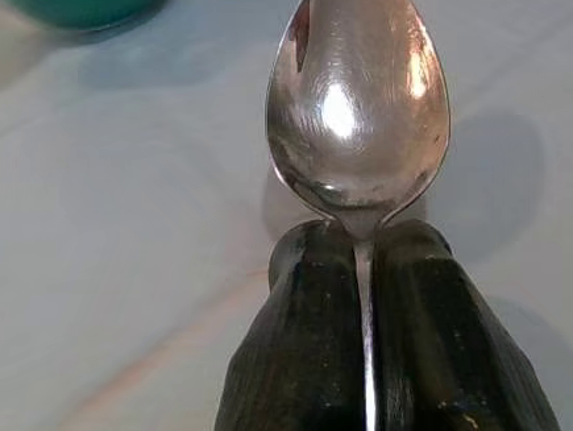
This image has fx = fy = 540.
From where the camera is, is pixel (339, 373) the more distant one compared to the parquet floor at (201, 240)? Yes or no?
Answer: I can't tell, because I don't see any parquet floor.
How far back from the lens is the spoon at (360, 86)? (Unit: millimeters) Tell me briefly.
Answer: Roughly 112 mm from the viewpoint.
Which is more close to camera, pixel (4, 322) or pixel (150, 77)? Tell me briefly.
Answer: Looks like pixel (4, 322).
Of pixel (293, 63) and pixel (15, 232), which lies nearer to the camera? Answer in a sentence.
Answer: Pixel (293, 63) sits closer.
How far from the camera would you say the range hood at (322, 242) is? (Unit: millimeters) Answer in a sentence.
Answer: I don't see the range hood anywhere in the frame.
